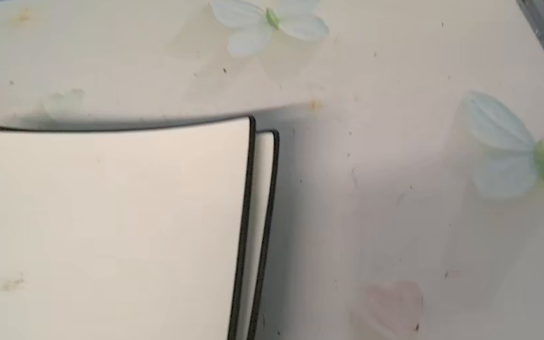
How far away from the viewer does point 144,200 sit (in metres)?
0.273

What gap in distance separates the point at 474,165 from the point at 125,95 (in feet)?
0.913

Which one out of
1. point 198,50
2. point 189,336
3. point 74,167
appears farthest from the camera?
point 198,50

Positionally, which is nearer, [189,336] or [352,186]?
[189,336]

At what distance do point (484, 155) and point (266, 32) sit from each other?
8.10 inches

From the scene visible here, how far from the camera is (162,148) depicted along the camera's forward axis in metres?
0.285

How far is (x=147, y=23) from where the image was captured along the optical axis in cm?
42.8

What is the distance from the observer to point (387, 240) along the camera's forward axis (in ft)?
0.948

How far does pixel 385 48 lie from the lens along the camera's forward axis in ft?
1.213

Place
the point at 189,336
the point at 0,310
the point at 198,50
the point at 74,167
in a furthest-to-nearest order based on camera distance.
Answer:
the point at 198,50
the point at 74,167
the point at 0,310
the point at 189,336

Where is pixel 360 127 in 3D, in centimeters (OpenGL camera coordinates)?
(6.7, 3.1, -33.5)

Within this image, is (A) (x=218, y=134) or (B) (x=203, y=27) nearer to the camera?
(A) (x=218, y=134)

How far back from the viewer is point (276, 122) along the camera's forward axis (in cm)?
34.8

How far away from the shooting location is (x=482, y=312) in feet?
0.854

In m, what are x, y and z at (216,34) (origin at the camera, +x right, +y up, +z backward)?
(-0.050, 0.117, -0.408)

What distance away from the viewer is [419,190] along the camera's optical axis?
11.93 inches

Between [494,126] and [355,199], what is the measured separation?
0.115 meters

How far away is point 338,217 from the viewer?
30.1 centimetres

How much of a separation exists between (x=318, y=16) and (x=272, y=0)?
0.163ft

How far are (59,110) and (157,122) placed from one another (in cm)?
9.0

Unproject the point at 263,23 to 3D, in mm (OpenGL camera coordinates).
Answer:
(-7, 126, -405)

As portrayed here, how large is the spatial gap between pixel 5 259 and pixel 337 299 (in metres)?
0.191

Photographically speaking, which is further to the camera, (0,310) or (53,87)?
(53,87)
